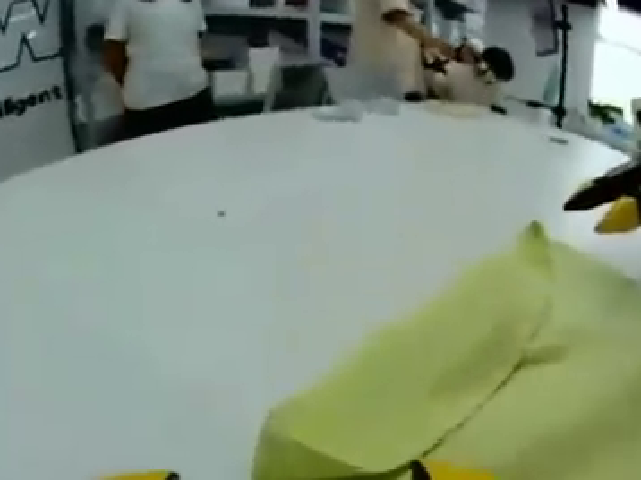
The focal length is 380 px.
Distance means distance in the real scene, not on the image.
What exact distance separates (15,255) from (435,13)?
14.078ft

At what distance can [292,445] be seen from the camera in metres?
0.131

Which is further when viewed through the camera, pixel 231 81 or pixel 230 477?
pixel 231 81

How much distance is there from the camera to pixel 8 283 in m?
0.263

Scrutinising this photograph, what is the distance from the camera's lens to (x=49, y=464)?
0.410ft

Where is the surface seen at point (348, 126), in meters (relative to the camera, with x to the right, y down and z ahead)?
(0.068, -0.271, 0.879)

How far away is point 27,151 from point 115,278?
228.5 cm

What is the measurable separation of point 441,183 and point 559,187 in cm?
27.1

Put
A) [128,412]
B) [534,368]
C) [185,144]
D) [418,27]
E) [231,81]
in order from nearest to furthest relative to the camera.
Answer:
[128,412] < [534,368] < [185,144] < [418,27] < [231,81]

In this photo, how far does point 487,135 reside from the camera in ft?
3.156

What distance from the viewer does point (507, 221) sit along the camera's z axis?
40.8 centimetres

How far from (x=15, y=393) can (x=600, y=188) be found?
1.720 feet

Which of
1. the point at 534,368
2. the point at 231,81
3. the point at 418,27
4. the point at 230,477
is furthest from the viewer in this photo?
the point at 231,81

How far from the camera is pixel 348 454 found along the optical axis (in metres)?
0.145

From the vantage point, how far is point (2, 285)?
261 mm

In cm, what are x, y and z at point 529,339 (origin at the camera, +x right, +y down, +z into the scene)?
(13.9, 6.0, 21.7)

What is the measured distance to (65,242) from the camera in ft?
1.099

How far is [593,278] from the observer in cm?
29.9

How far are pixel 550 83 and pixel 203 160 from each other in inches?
79.80

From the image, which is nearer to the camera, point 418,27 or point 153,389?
point 153,389

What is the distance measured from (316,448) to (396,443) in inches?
1.46

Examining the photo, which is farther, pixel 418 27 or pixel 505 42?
pixel 505 42

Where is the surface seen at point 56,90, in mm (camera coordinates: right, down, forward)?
(-1580, -1003, 1813)
